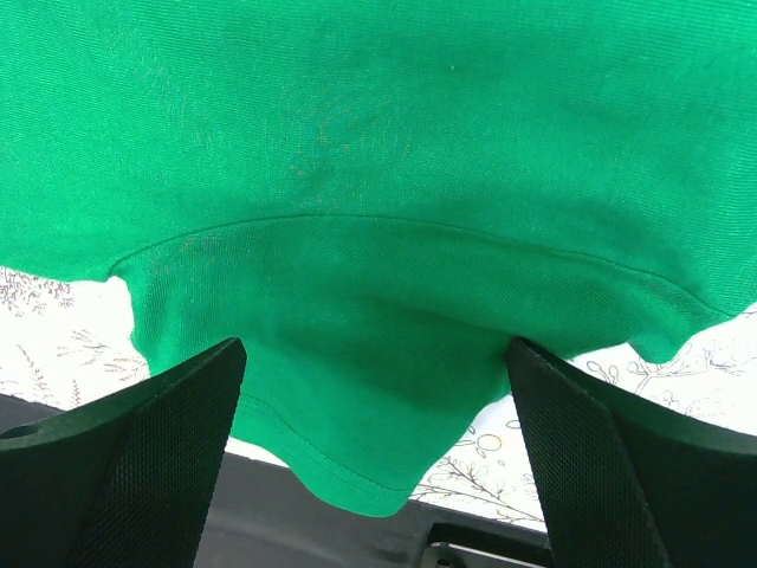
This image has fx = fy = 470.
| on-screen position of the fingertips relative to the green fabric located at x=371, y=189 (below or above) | below |
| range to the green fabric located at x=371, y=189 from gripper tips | 2.0 in |
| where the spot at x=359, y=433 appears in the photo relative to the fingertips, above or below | below |
